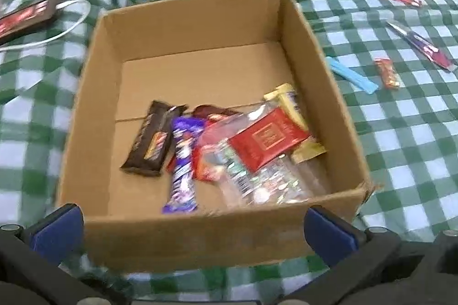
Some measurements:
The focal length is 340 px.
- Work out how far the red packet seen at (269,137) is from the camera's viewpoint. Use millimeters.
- 381 mm.
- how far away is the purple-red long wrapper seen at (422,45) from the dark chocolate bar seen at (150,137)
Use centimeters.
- 49.5 cm.
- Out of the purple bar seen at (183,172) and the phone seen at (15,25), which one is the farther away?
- The phone.
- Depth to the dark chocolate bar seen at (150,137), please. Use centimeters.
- 42.5 cm.
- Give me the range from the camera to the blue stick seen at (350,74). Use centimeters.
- 49.5 cm.
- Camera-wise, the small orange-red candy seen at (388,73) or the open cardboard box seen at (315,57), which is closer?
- The open cardboard box.
